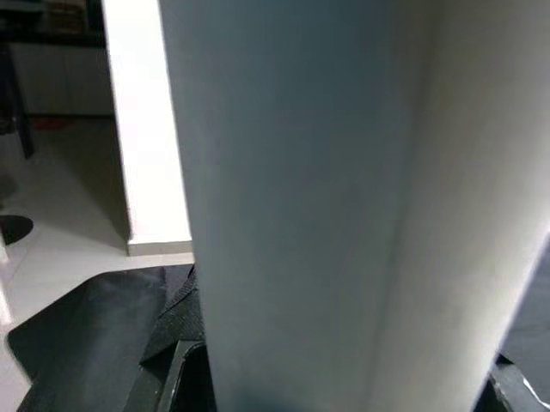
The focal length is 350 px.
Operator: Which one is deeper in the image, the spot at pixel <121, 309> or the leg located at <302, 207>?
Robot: The farther one is the spot at pixel <121, 309>.
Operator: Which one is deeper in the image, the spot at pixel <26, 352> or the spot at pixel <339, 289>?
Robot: The farther one is the spot at pixel <26, 352>.
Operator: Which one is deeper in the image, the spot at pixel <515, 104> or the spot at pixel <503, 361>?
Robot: The farther one is the spot at pixel <503, 361>.
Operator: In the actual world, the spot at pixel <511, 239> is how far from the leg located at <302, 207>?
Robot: Just about 1.2 inches.
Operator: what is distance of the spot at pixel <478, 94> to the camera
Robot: 1.7 inches from the camera.
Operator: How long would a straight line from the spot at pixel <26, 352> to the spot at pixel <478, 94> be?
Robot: Looks like 13.1 inches.
